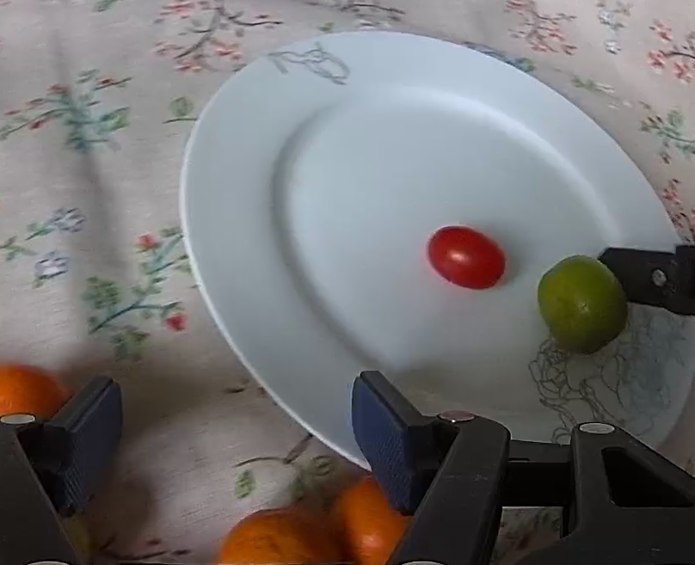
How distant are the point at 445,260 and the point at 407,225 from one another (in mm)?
21

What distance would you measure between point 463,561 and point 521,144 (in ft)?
0.744

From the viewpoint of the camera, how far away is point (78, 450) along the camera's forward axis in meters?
0.103

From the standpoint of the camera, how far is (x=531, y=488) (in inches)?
3.79

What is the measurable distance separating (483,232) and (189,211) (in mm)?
109

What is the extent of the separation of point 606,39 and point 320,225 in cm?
24.8

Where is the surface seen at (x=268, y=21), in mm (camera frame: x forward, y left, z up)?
(266, 32, 115)

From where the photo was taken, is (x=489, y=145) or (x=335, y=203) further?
(x=489, y=145)

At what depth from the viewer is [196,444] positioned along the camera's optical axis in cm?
16.5

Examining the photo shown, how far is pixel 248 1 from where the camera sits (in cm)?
26.9

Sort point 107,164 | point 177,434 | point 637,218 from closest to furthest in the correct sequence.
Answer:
point 177,434 → point 107,164 → point 637,218

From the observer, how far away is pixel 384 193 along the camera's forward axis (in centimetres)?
23.0

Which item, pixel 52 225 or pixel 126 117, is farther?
pixel 126 117

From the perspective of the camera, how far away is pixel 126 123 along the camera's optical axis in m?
0.221

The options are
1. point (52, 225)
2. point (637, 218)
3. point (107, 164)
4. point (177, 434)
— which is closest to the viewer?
point (177, 434)

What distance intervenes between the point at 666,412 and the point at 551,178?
0.361 ft

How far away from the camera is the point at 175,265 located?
0.195 metres

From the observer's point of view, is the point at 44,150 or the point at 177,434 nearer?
the point at 177,434

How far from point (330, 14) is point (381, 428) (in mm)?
219

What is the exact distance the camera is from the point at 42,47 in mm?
229

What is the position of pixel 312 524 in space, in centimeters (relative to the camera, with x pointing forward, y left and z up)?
(14.8, 0.7, -5.9)

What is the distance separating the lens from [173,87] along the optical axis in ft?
0.777

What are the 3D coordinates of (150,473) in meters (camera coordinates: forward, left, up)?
(0.157, 0.050, -0.051)
